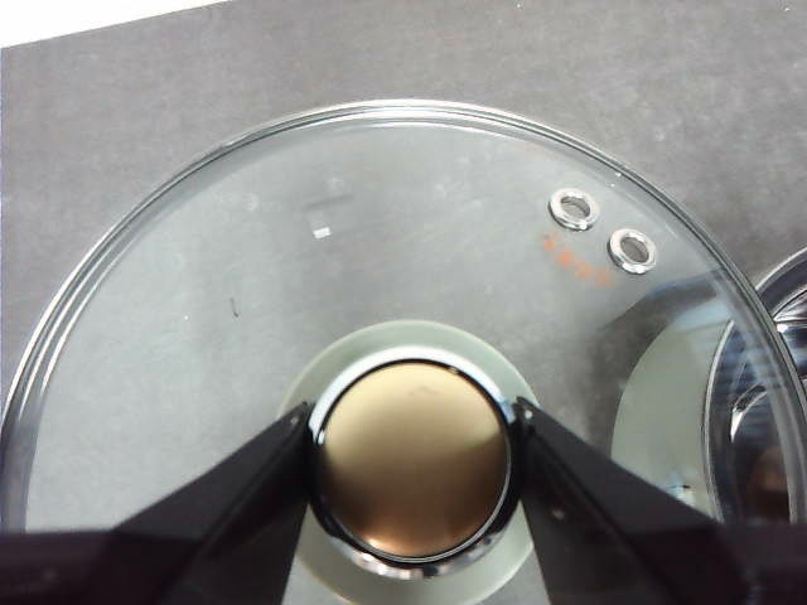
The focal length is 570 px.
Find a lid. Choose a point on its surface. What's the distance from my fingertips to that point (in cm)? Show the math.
Where the fingertips would meet: at (412, 418), depth ≈ 13.3 cm
Lid: at (337, 221), depth ≈ 43.6 cm
Forward = object depth - fingertip depth = 43.6 - 13.3 = 30.3 cm
Right of the fingertips ≈ -5.8 cm
Down from the fingertips ≈ -9.0 cm
Total distance = √(forward² + right² + down²) = √(30.3² + (-5.8)² + (-9.0)²) = 32.1 cm
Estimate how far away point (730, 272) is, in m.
0.188
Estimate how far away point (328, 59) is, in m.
0.493
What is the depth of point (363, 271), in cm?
42.8
